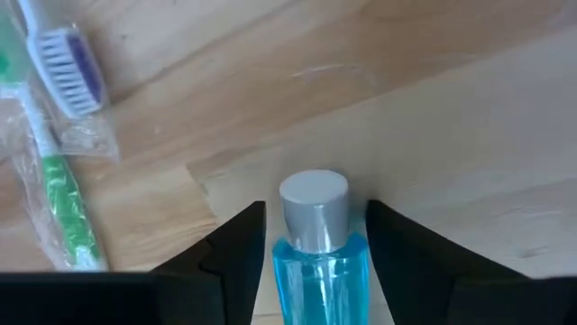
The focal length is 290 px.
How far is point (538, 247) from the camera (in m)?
0.10
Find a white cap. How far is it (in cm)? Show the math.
Location: (315, 189)
Opposite edges: (312, 170), (316, 252)
Size in the image = sqrt((316 - 312)^2 + (252 - 170)^2) = 82 px
Physical size ≈ 2.7 cm
Depth = focal length * physical size / size in the image = 290 * 2.7 / 82 = 9.5 cm
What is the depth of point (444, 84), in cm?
8.0
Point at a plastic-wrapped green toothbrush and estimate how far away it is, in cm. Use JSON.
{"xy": [85, 258], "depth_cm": 15.2}
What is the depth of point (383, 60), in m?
0.08
